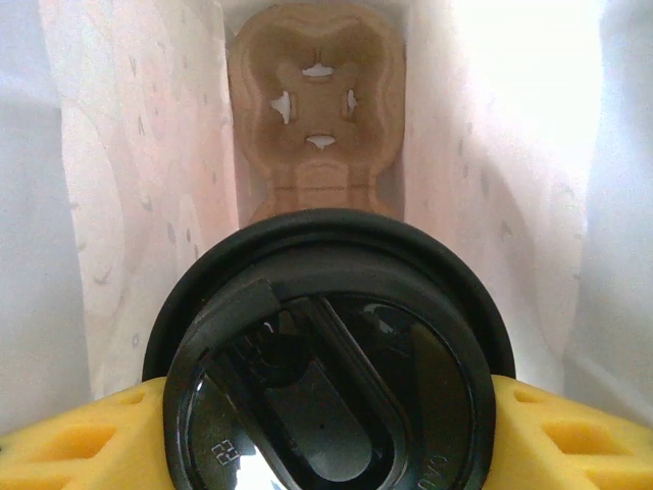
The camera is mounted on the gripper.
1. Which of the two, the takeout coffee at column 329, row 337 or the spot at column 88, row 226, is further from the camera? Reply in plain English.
The spot at column 88, row 226, it's more distant.
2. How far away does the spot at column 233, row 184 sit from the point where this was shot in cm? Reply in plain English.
Around 24.7cm.
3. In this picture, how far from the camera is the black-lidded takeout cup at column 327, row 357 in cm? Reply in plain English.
About 7.4cm from the camera.
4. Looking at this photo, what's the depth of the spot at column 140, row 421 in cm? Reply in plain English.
The depth is 7.2cm.
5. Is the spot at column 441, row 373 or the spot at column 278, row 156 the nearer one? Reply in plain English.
The spot at column 441, row 373 is closest.
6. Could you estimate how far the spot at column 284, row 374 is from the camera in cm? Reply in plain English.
Roughly 7.5cm.
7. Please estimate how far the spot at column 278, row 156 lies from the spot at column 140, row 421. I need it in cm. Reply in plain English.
20.5cm or so.
